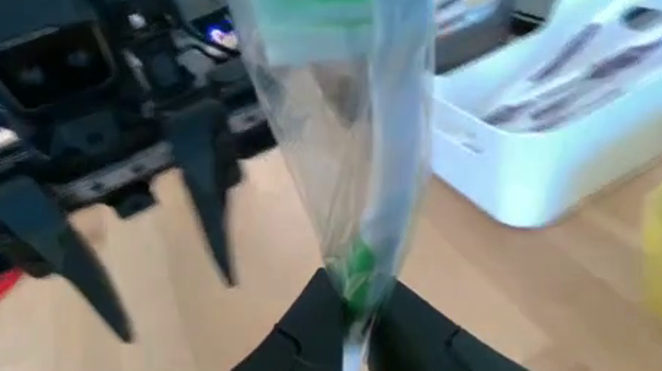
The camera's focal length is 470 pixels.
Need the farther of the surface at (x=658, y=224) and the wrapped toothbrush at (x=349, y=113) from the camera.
The surface at (x=658, y=224).
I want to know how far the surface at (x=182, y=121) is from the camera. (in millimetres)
Approximately 206mm.
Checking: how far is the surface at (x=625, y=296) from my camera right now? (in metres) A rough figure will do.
Approximately 0.26m.
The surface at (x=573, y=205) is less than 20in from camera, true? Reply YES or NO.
YES.
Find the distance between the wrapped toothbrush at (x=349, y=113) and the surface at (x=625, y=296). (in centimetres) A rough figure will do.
Approximately 25cm.
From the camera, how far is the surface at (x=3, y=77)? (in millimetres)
Approximately 164mm.
